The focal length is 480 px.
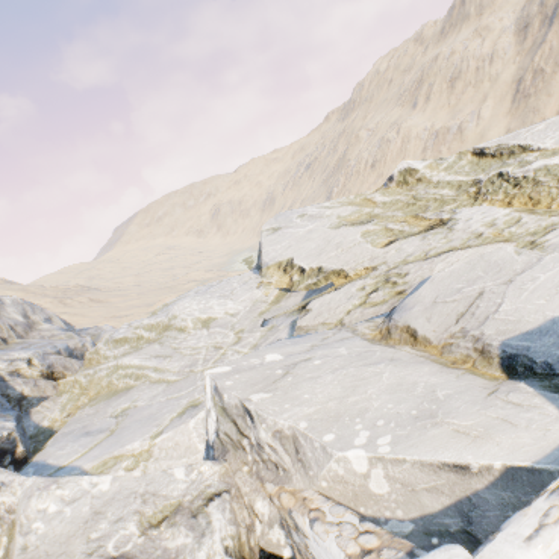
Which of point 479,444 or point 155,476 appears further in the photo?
point 155,476

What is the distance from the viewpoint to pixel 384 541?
14.0 feet

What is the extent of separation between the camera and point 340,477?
569 centimetres

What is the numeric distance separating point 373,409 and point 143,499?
10.9 ft

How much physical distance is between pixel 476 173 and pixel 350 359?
8.73 metres

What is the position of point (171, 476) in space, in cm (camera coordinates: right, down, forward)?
(-141, 268, 698)

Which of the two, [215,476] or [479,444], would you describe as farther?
[215,476]

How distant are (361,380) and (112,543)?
3669 mm

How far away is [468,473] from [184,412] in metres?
6.43

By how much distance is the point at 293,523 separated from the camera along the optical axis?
228 inches

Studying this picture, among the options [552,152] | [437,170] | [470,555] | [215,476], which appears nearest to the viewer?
[470,555]

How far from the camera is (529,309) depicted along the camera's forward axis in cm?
653

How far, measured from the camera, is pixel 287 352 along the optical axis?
8.13m

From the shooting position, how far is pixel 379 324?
8571 mm

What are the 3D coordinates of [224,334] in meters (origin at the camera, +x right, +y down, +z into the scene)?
(-1.35, 1.42, 13.16)

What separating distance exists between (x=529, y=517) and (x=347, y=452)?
2237 millimetres

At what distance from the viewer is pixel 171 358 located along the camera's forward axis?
13.7 m

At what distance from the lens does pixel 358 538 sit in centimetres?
451

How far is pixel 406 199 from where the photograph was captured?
14530mm

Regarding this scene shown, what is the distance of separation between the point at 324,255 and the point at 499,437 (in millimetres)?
8910

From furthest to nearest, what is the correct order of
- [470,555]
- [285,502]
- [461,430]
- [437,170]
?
1. [437,170]
2. [285,502]
3. [461,430]
4. [470,555]

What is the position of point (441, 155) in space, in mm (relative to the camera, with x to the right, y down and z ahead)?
(21588, -16446, 61207)

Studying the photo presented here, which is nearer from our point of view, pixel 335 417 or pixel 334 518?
pixel 334 518
